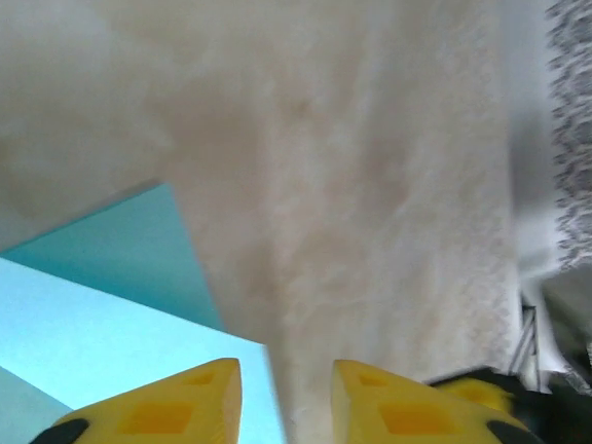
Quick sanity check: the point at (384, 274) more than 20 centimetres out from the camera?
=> yes
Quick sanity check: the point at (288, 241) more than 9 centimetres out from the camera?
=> yes
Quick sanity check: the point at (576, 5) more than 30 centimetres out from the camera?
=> yes
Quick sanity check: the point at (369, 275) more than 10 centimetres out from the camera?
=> yes
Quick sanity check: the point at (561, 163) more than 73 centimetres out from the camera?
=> no
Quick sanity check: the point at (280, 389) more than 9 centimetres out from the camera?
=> yes
